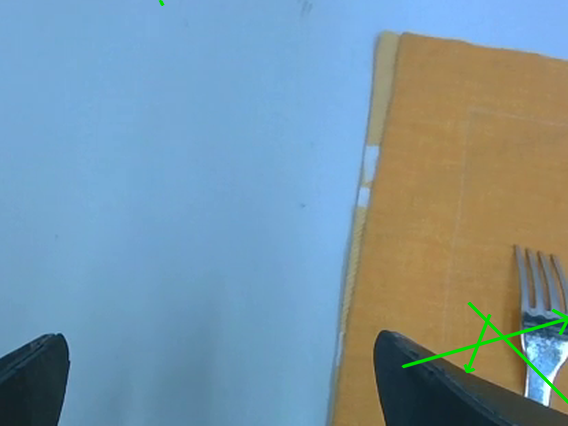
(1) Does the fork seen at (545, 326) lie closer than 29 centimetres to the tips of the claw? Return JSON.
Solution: {"value": true}
